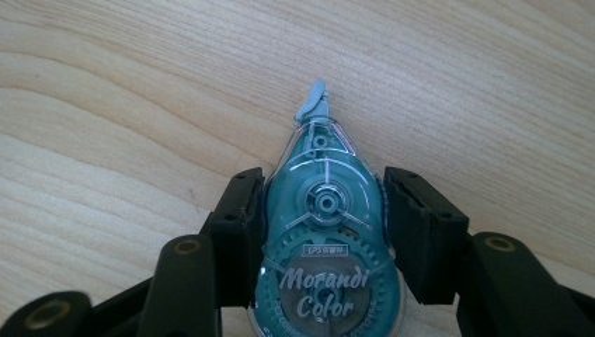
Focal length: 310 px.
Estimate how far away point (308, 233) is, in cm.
7.9
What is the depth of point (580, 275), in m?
0.11
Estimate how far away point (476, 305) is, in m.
0.06
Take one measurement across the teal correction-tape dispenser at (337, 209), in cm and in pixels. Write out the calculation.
True span ~ 3.4 cm
Opposite edges: (264, 209), (385, 209)
Span in the image = 385 - 264 = 121 px
